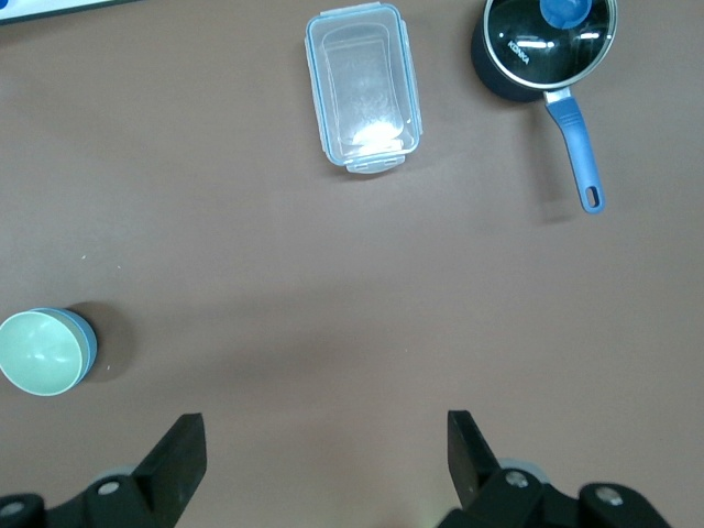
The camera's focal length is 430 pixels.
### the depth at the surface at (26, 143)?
~65.9 cm

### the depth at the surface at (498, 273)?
~66.2 cm

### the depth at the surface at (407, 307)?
~67.1 cm

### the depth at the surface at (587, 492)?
~9.8 cm

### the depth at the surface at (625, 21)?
~61.4 cm

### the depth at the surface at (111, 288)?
~68.6 cm

